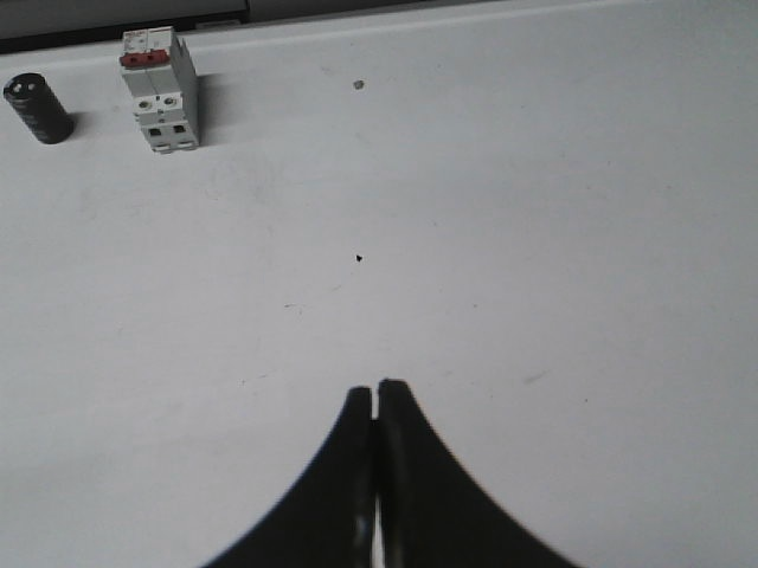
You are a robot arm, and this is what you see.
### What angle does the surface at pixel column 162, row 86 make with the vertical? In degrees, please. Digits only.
2

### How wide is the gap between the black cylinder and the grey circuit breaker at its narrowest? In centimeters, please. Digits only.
6.3

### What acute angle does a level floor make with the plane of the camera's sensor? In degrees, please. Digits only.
29

